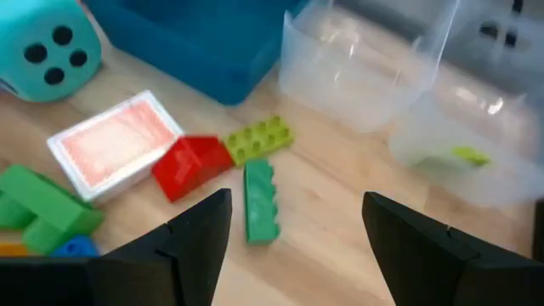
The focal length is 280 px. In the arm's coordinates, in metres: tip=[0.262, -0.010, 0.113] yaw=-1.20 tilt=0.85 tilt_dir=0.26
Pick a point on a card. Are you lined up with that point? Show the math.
Card: at (115, 149)
Where the gripper would land if it went straight down: (265, 252)
Gap right in the picture ≈ -0.127 m
Gap up in the picture ≈ 0.074 m
Picture right, in the arm's axes = (cos(yaw), sin(yaw)) = (cos(-1.20), sin(-1.20)) = (0.362, -0.932)
Picture up, in the arm's axes = (-sin(yaw), cos(yaw)) = (0.932, 0.362)
Move = gap right × picture right + gap up × picture up = -0.127 × (0.362, -0.932) + 0.074 × (0.932, 0.362) = (0.023, 0.145) m
Goal = tip + move = (0.262, -0.010) + (0.023, 0.145) = (0.285, 0.135) m
Distance to move = √(0.023² + 0.145²) = 0.147 m
Lined up (within 0.02 m)? 0.147 ≥ 0.02, so no
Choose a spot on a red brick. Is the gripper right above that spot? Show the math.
Red brick: at (191, 166)
Where the gripper would land if it went straight down: (265, 252)
Gap right in the picture ≈ -0.061 m
Gap up in the picture ≈ 0.057 m
Picture right, in the arm's axes = (cos(yaw), sin(yaw)) = (cos(-1.20), sin(-1.20)) = (0.362, -0.932)
Picture up, in the arm's axes = (-sin(yaw), cos(yaw)) = (0.932, 0.362)
Move = gap right × picture right + gap up × picture up = -0.061 × (0.362, -0.932) + 0.057 × (0.932, 0.362) = (0.031, 0.077) m
Goal = tip + move = (0.262, -0.010) + (0.031, 0.077) = (0.293, 0.067) m
Distance to move = √(0.031² + 0.077²) = 0.083 m
Lined up (within 0.02 m)? 0.083 ≥ 0.02, so no
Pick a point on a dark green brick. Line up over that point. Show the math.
Dark green brick: at (261, 204)
Where the gripper would land if it went straight down: (265, 252)
Gap right in the picture ≈ -0.007 m
Gap up in the picture ≈ 0.029 m
Picture right, in the arm's axes = (cos(yaw), sin(yaw)) = (cos(-1.20), sin(-1.20)) = (0.362, -0.932)
Picture up, in the arm's axes = (-sin(yaw), cos(yaw)) = (0.932, 0.362)
Move = gap right × picture right + gap up × picture up = -0.007 × (0.362, -0.932) + 0.029 × (0.932, 0.362) = (0.024, 0.017) m
Goal = tip + move = (0.262, -0.010) + (0.024, 0.017) = (0.286, 0.007) m
Distance to move = √(0.024² + 0.017²) = 0.029 m
Lined up to begin with (within 0.02 m)? 0.029 ≥ 0.02, so no
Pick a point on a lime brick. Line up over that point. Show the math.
Lime brick: at (257, 138)
Where the gripper would land if it went straight down: (265, 252)
Gap right in the picture ≈ -0.010 m
Gap up in the picture ≈ 0.099 m
Picture right, in the arm's axes = (cos(yaw), sin(yaw)) = (cos(-1.20), sin(-1.20)) = (0.362, -0.932)
Picture up, in the arm's axes = (-sin(yaw), cos(yaw)) = (0.932, 0.362)
Move = gap right × picture right + gap up × picture up = -0.010 × (0.362, -0.932) + 0.099 × (0.932, 0.362) = (0.089, 0.045) m
Goal = tip + move = (0.262, -0.010) + (0.089, 0.045) = (0.351, 0.035) m
Distance to move = √(0.089² + 0.045²) = 0.100 m
Lined up to begin with (within 0.02 m)? 0.100 ≥ 0.02, so no
